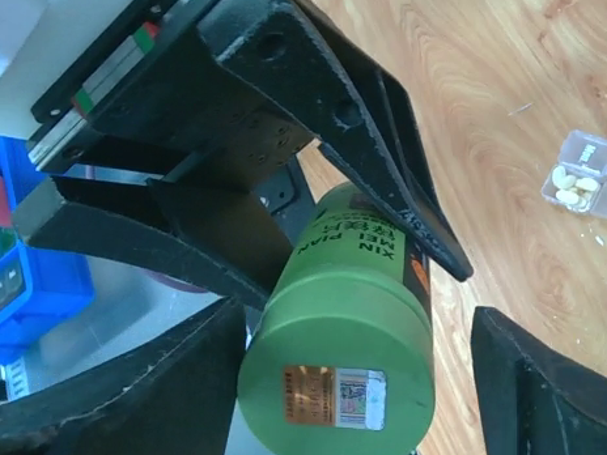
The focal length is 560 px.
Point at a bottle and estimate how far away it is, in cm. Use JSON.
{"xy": [336, 377], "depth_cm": 13.5}
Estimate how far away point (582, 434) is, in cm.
6.7
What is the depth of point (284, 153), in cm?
21.9
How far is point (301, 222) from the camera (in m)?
0.56
